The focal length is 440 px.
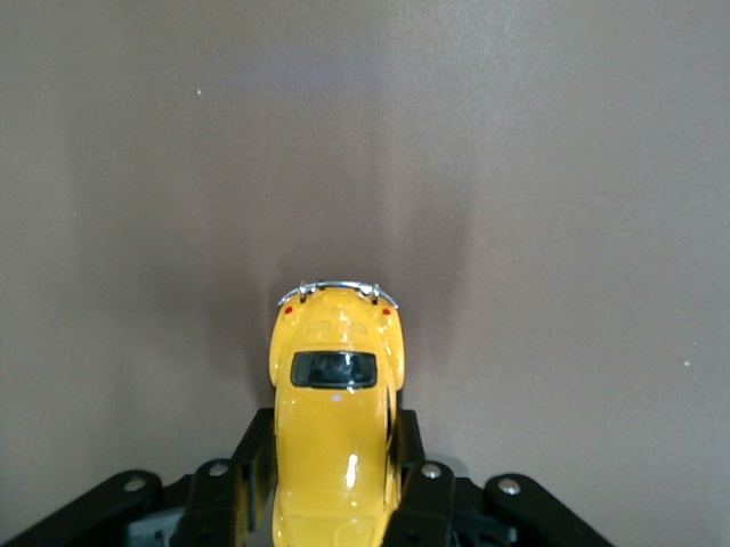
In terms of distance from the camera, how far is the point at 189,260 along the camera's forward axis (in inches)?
6.29

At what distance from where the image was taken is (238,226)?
0.518 feet

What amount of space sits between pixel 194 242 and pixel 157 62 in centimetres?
6.2

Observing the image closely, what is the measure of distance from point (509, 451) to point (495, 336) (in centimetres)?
4.9

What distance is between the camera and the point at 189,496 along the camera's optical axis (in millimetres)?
106

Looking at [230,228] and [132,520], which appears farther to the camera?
[230,228]

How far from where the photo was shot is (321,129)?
0.153m

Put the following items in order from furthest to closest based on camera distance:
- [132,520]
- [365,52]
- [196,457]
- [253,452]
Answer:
[196,457], [365,52], [253,452], [132,520]

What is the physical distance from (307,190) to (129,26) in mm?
80

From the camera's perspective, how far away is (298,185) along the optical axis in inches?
6.14

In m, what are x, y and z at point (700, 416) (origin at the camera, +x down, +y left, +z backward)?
(0.056, -0.132, -0.174)

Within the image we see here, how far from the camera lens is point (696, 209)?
160 millimetres

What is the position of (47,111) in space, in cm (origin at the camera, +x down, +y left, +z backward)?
(-5.7, 11.0, -15.0)

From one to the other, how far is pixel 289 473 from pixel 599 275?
0.129 meters

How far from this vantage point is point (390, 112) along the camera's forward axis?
0.500 ft

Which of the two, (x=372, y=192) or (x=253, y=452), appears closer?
(x=253, y=452)

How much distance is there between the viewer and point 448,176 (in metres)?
0.156

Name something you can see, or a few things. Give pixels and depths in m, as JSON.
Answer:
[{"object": "car", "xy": [332, 421], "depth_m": 0.135}]
